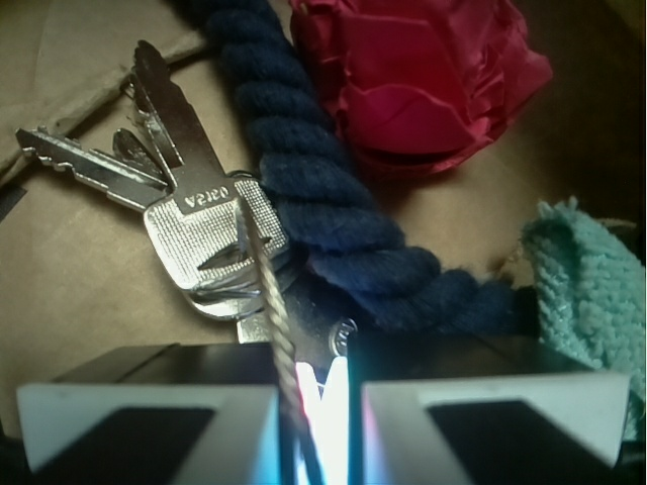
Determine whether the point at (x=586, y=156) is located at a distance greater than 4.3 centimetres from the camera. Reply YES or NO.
YES
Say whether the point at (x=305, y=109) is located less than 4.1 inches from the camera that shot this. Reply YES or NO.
YES
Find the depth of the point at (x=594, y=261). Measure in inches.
2.0 inches
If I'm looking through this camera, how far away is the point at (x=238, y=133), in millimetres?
78 millimetres
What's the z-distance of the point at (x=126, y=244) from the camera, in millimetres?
63 millimetres
